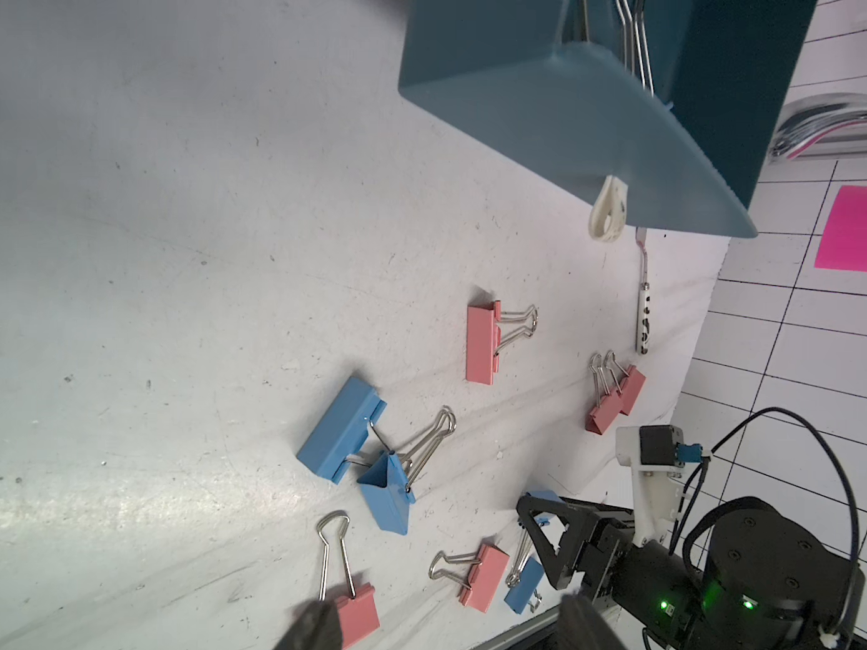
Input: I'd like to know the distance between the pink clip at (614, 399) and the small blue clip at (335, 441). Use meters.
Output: 0.351
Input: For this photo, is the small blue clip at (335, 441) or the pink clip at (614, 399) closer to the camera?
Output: small blue clip
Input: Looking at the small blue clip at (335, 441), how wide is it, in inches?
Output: 1.1
